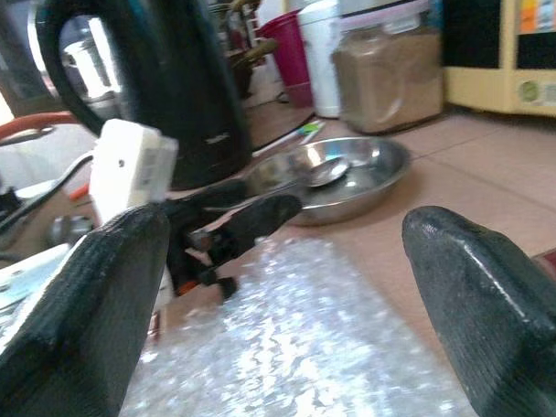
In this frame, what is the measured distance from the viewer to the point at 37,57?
13.56 inches

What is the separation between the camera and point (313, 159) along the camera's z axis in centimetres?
42.3

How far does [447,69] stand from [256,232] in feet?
1.143

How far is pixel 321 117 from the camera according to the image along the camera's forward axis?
64.9 centimetres

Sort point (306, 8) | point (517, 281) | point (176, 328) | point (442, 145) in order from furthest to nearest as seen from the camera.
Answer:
point (306, 8), point (442, 145), point (176, 328), point (517, 281)

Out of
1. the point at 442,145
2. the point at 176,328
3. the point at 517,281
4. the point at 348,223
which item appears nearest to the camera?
the point at 517,281

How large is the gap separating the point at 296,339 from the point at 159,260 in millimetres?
125

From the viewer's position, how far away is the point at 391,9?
0.413m

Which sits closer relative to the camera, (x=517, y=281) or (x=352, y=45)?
(x=517, y=281)

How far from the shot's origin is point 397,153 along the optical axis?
343 millimetres

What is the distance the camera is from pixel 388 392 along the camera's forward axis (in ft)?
0.502

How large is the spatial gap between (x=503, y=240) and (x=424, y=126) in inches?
17.16

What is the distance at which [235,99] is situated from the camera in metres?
0.474

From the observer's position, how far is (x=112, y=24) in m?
0.397

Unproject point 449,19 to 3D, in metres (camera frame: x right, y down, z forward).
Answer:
(0.198, -0.218, 0.420)

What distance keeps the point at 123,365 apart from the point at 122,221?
0.030 meters

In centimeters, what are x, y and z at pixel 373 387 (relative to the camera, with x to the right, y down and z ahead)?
(4.1, 7.6, 15.7)

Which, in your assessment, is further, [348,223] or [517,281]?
[348,223]

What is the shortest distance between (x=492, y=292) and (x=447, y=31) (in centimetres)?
45.8

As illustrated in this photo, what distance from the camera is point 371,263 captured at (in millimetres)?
257

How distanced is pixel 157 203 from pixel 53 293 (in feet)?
0.557

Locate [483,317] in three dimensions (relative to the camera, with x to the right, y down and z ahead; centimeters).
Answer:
(3.7, 2.0, 6.6)
